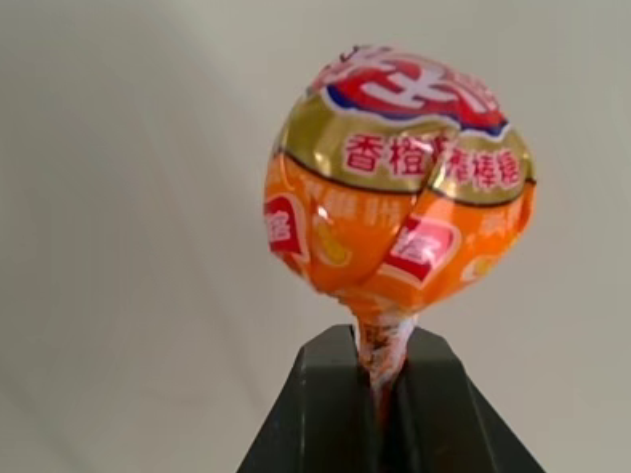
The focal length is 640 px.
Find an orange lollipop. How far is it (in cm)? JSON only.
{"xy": [402, 181], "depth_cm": 6.8}
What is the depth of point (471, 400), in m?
0.075
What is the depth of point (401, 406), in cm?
7.5
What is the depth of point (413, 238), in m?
0.068
